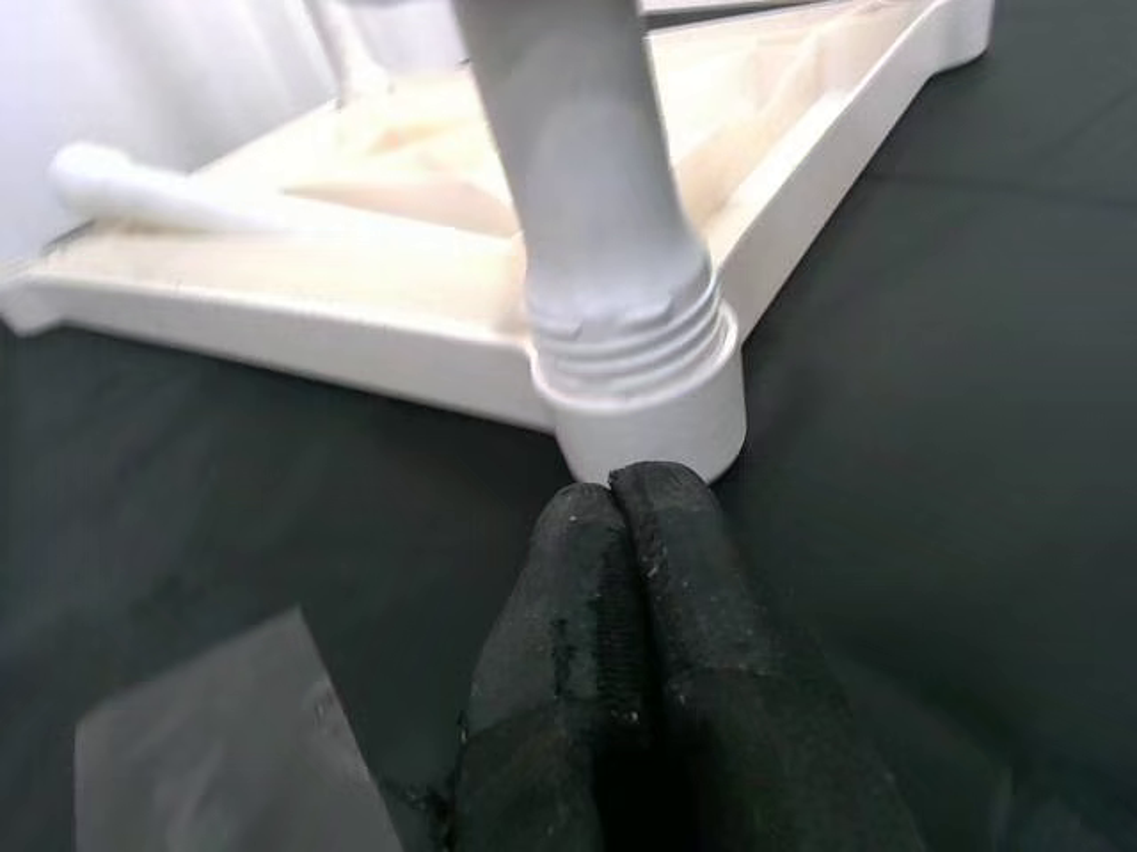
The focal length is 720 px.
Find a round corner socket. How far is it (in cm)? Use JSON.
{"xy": [688, 425], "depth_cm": 15.1}
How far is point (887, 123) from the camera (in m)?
0.266
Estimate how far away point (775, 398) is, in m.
0.186
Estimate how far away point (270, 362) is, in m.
0.263
